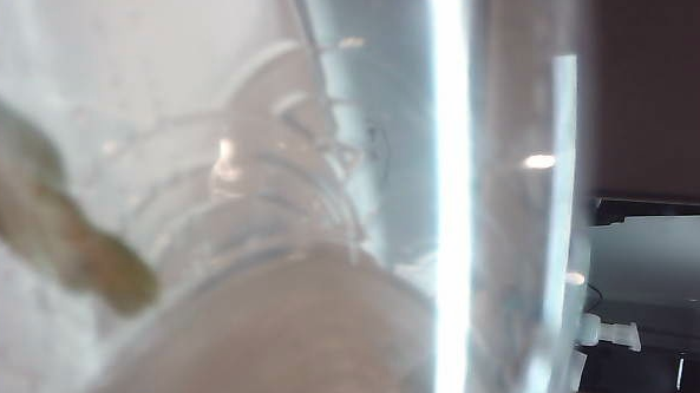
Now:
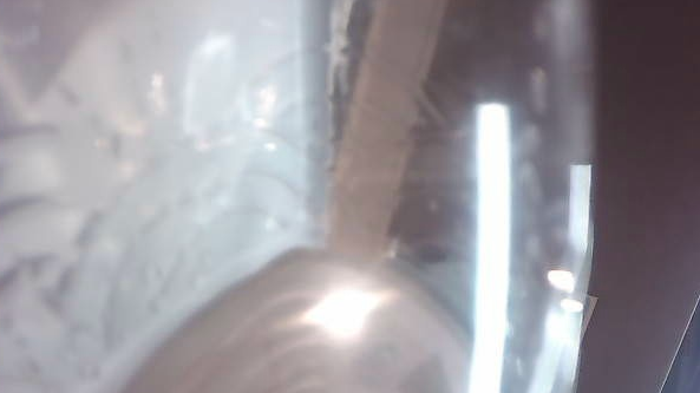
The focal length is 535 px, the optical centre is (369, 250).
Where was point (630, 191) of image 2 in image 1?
out of view
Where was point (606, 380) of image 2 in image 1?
out of view
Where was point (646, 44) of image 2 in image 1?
out of view
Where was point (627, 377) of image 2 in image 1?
out of view
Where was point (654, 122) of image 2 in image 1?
out of view
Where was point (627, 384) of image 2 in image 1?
out of view
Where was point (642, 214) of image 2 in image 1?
out of view
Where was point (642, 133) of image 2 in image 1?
out of view
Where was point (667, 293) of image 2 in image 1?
out of view
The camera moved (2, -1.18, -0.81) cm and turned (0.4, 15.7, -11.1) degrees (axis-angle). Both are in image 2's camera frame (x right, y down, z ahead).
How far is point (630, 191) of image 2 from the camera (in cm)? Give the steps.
In image 1: out of view, so can't triangulate
Depth ≈ 49.5 cm
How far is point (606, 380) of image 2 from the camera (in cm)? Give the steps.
In image 1: out of view, so can't triangulate
Depth ≈ 52.8 cm
